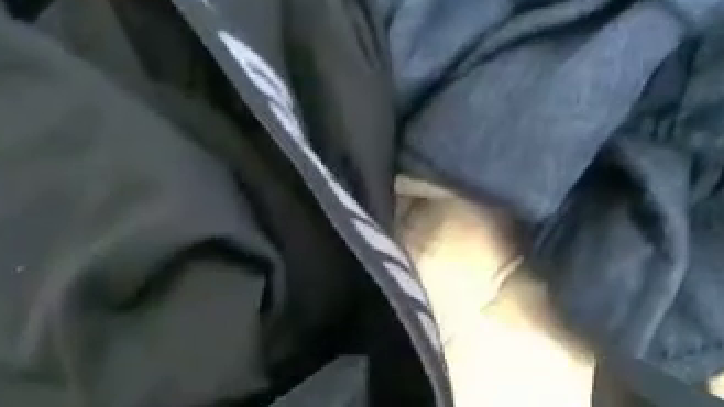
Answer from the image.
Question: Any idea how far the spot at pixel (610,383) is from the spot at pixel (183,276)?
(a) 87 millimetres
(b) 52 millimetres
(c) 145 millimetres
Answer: a

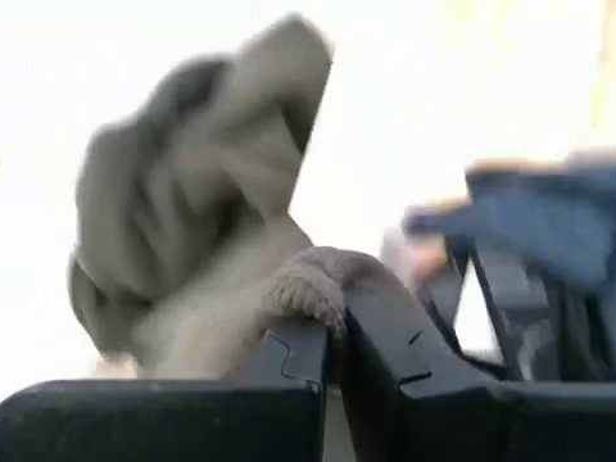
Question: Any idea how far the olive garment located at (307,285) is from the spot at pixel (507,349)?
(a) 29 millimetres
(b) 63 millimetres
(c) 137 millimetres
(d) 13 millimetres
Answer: c

